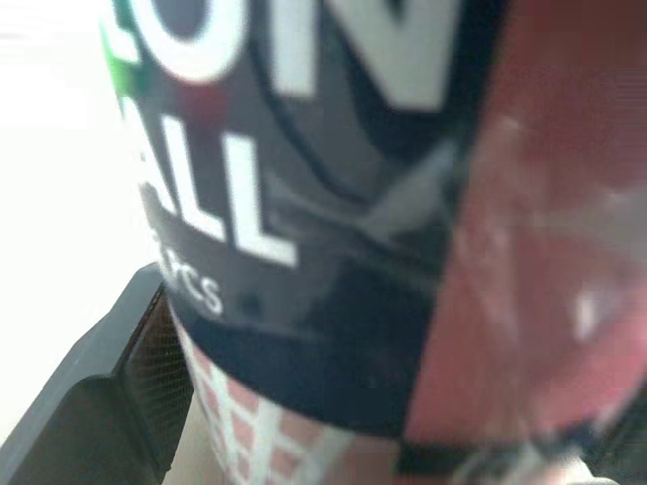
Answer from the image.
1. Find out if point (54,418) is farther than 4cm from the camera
Yes.
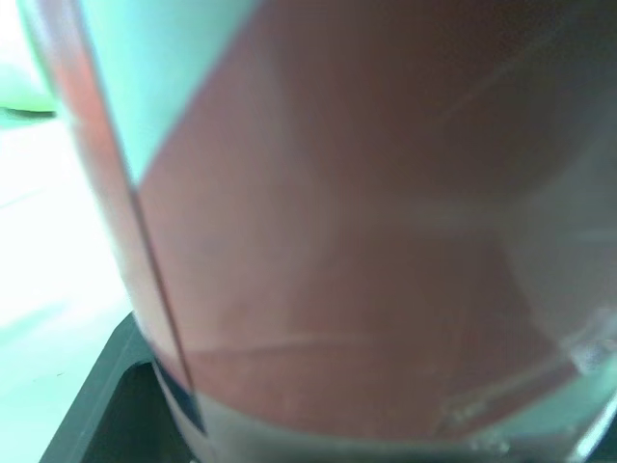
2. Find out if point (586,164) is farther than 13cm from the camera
No.
